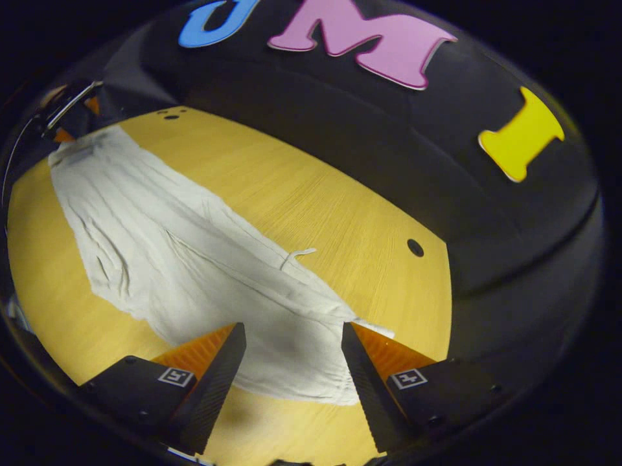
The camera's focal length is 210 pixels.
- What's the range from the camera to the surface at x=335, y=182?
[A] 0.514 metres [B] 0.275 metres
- [A]
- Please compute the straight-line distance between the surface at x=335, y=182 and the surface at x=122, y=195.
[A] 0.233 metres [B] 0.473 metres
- [B]
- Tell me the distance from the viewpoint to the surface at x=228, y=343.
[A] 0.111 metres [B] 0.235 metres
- [A]
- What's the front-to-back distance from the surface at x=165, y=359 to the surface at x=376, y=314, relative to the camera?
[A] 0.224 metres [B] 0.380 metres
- [A]
